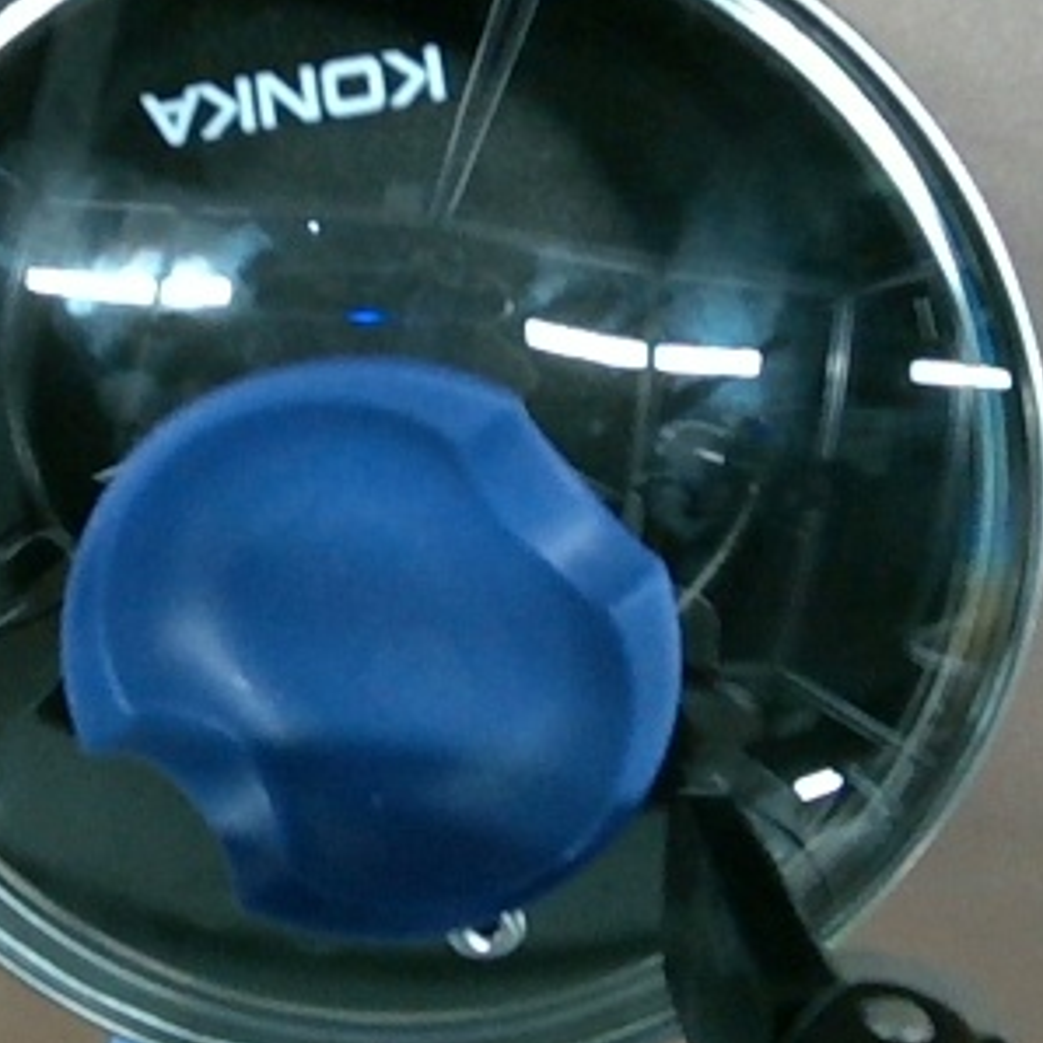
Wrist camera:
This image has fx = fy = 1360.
Hit the blue knob sideways toward the farthest side edge of the frame. Which way is that, left or right?
Right.
If y increases upward from the bottom of the image, is the y of the blue knob minus the y of the lid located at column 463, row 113 positive or negative?
Negative.
